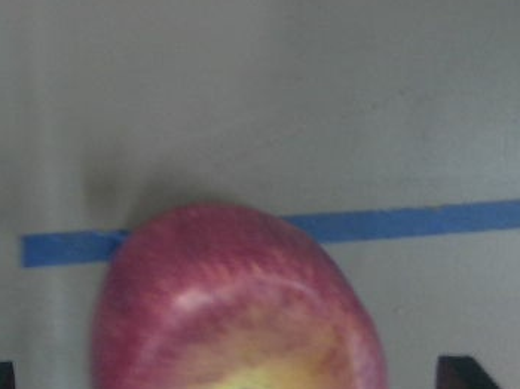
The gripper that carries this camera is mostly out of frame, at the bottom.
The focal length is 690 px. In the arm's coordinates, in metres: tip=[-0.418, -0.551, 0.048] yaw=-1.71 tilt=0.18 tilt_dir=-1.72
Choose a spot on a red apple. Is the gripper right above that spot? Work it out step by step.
Red apple: pixel (238, 358)
Where the gripper would land: (220, 374)
Offset right in the picture ≈ 0.004 m
Offset up in the picture ≈ 0.005 m
Picture right, in the arm's axes = (cos(yaw), sin(yaw)) = (cos(-1.71), sin(-1.71)) = (-0.139, -0.990)
Picture up, in the arm's axes = (-sin(yaw), cos(yaw)) = (0.990, -0.139)
Move = offset right × picture right + offset up × picture up = 0.004 × (-0.139, -0.990) + 0.005 × (0.990, -0.139) = (0.004, -0.005) m
Goal = tip + move = (-0.418, -0.551) + (0.004, -0.005) = (-0.414, -0.556) m
Distance to move = √(0.004² + (-0.005)²) = 0.006 m
Lined up (within 0.02 m)? 0.006 < 0.02, so yes
